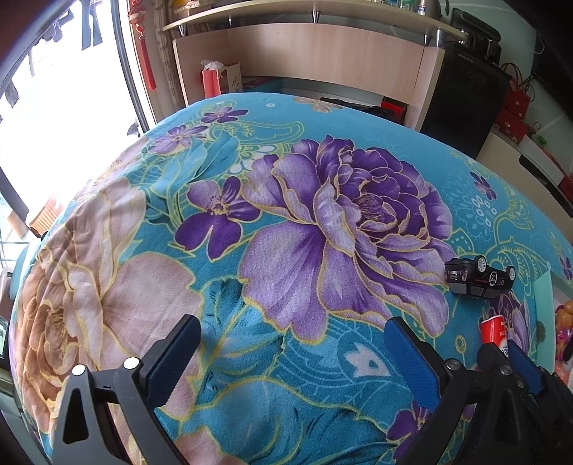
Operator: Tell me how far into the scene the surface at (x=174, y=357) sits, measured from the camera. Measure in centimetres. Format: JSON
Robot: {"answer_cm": 7.9}
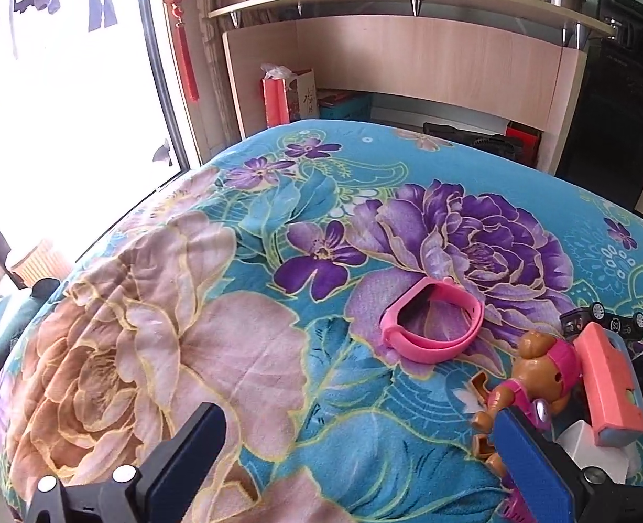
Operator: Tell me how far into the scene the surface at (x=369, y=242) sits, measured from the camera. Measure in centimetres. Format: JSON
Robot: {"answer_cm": 24.2}
